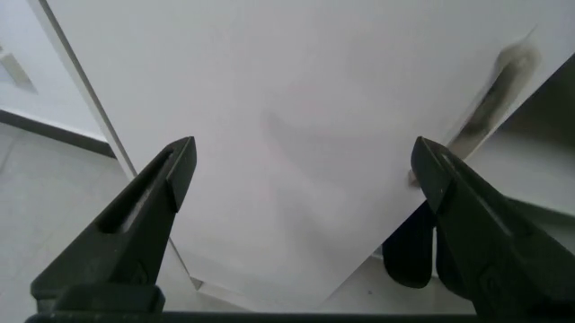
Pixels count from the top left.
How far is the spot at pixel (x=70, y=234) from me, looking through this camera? Approximately 64.6 cm.
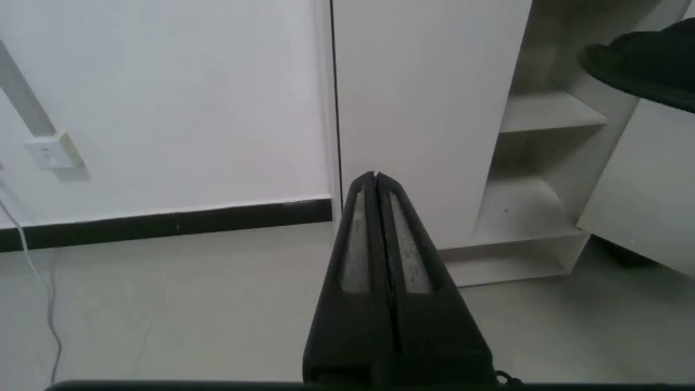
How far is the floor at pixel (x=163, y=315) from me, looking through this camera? Approximately 59.8 cm.
